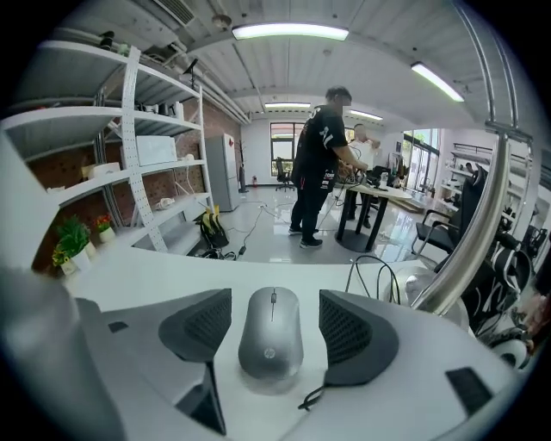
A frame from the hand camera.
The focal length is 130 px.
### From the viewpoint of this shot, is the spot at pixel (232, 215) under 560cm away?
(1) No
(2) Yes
(2)

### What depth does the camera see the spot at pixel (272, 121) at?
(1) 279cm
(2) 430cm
(2)

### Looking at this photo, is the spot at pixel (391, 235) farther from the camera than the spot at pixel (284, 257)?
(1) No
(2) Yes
(2)

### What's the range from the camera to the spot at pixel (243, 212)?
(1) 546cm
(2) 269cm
(2)

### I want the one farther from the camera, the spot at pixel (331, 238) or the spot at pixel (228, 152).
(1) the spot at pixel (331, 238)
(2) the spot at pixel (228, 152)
(2)

